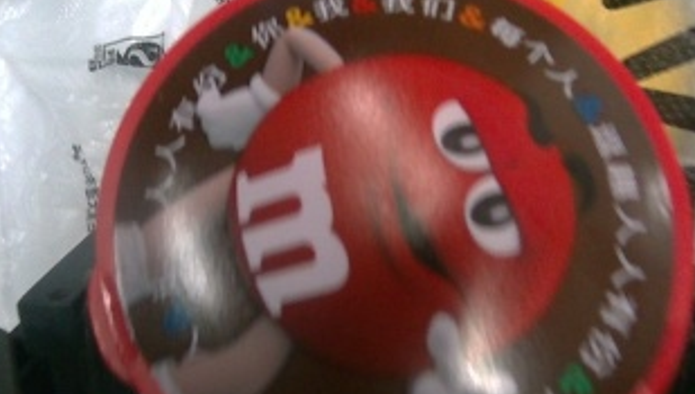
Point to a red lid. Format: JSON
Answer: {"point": [399, 237]}
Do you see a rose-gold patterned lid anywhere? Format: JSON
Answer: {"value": false}
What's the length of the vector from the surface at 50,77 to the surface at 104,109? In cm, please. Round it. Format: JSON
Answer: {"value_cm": 2}
